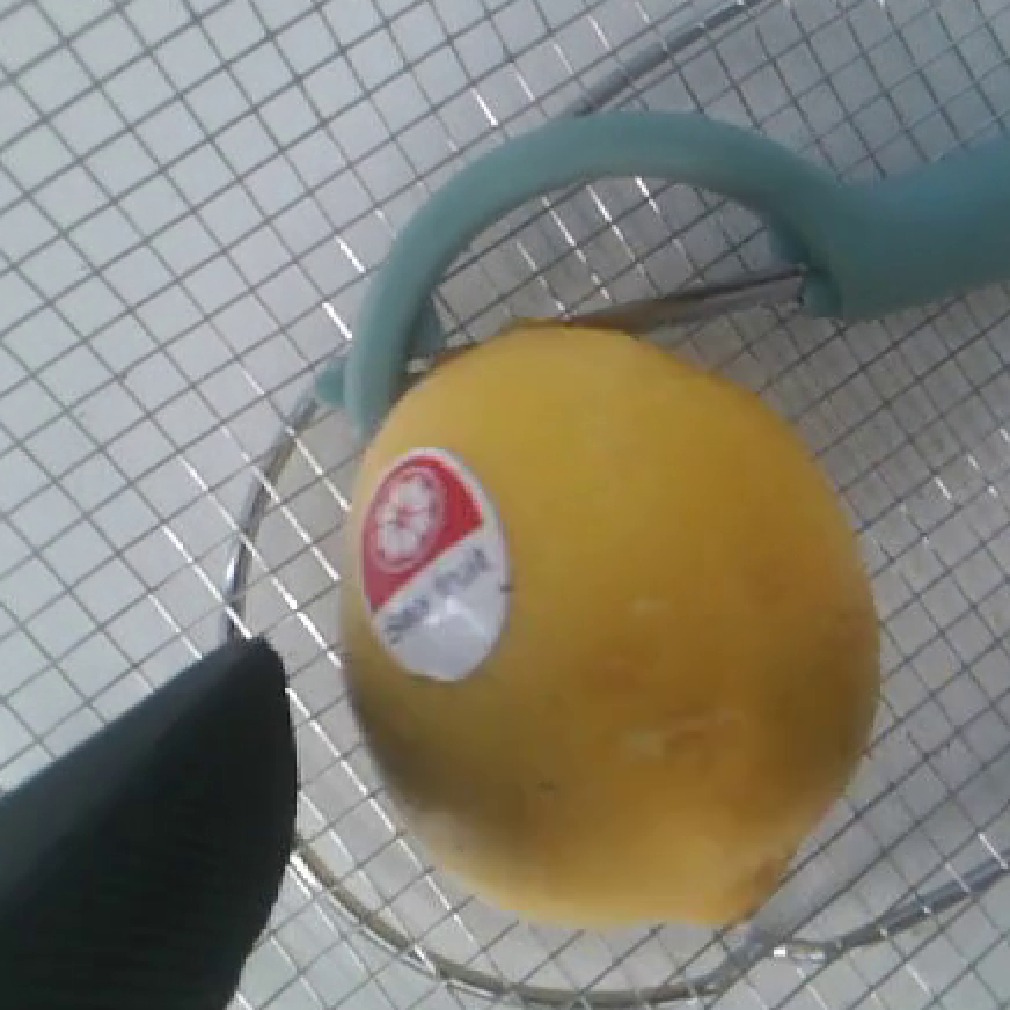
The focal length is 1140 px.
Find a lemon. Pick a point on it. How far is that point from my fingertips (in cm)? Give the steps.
Where the fingertips would meet: pixel (661, 717), depth ≈ 12.0 cm
Lemon: pixel (615, 633), depth ≈ 10.0 cm
Ahead = object depth - fingertip depth = 10.0 - 12.0 = -2.0 cm
Right of the fingertips ≈ -0.4 cm
Down from the fingertips ≈ -1.3 cm
Straight-line distance = sqrt(ahead^2 + right^2 + down^2) = sqrt((-2.0)^2 + (-0.4)^2 + (-1.3)^2) = 2.4 cm
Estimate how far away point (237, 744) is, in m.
0.10
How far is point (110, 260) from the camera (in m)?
0.14
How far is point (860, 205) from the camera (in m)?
0.15
